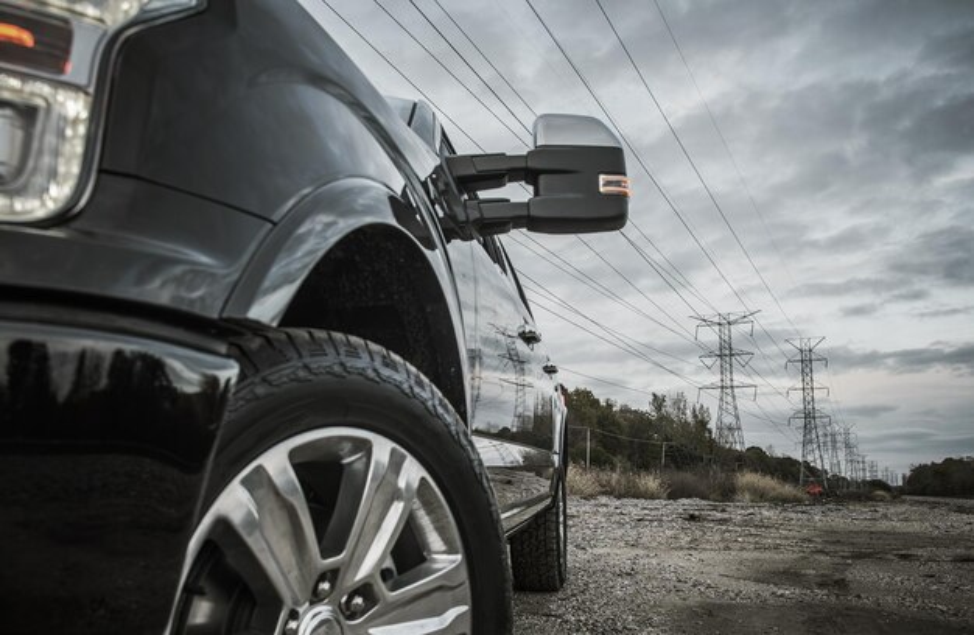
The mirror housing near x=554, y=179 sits 273 centimetres from the camera.
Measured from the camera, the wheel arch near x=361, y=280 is 252 centimetres away.
